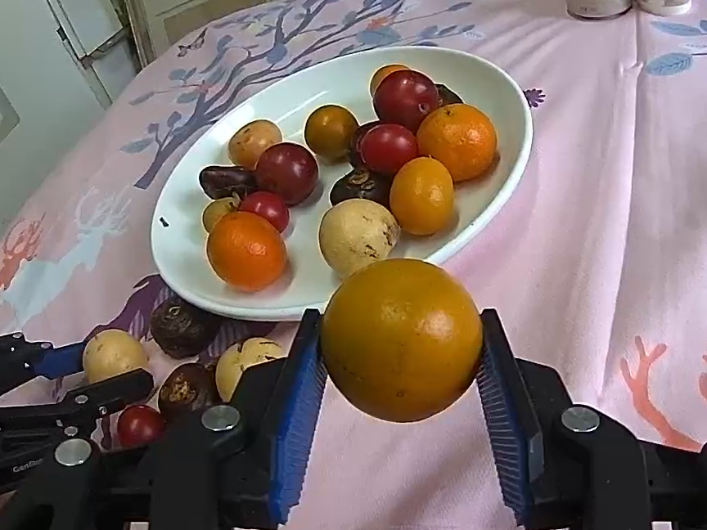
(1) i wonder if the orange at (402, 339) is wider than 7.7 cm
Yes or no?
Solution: no
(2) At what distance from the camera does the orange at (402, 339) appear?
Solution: The orange at (402, 339) sits about 9.8 cm away.
